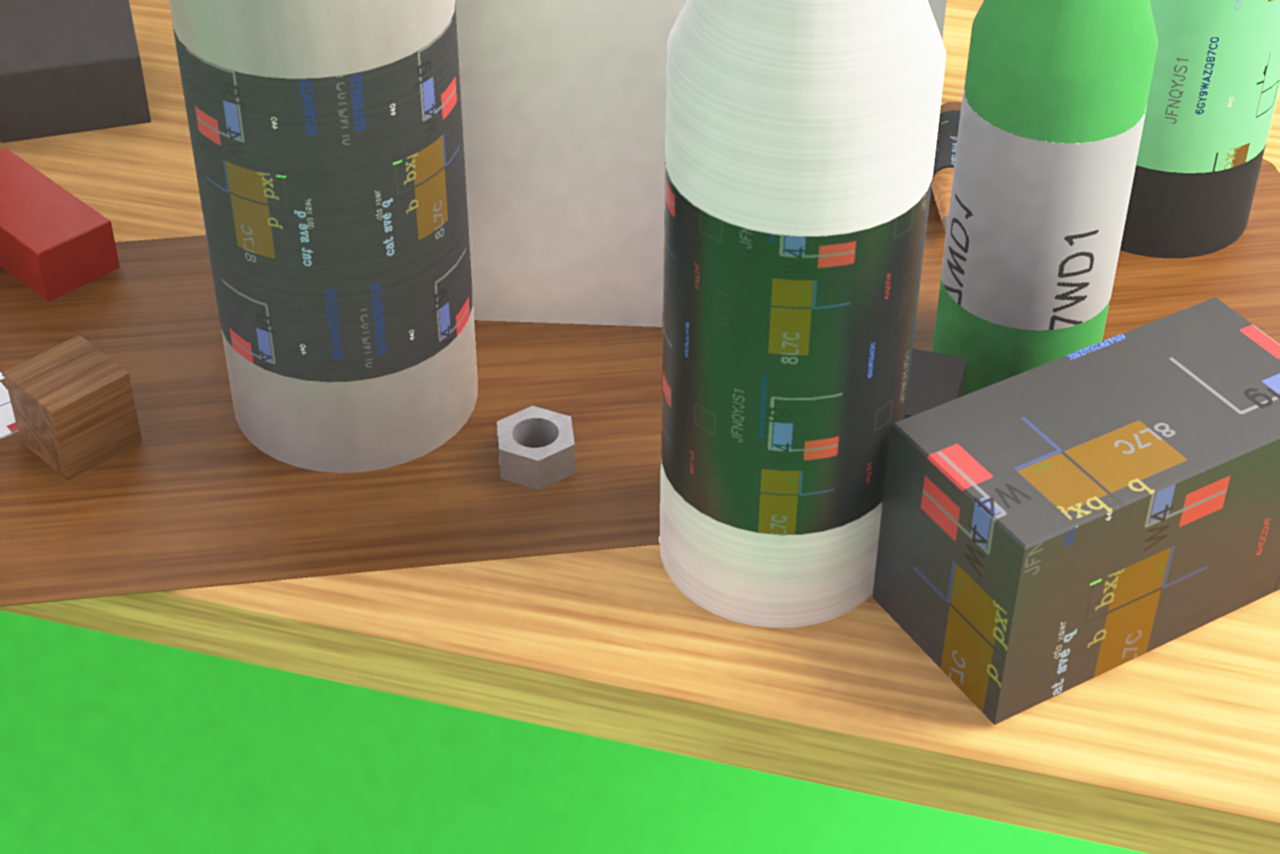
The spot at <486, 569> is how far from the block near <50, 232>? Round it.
0.24 metres.
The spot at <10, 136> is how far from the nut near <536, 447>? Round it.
0.31 metres.
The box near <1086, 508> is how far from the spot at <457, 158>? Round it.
0.23 metres.
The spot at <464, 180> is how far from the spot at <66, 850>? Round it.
0.83 metres.
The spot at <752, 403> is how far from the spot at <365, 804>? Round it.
0.86 metres.
